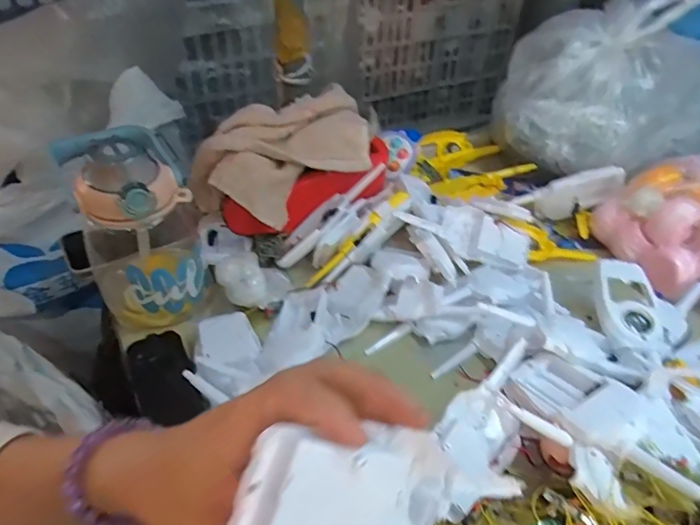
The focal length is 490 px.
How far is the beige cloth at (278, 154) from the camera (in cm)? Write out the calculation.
Edge pixels: (200, 211), (356, 102)
Real span ≈ 22.7 cm
Span in the image = √((356 - 200)² + (211 - 102)²) = 190 px
Distance = focal length × real span / span in the image = 490 × 22.7 / 190 = 58.5 cm
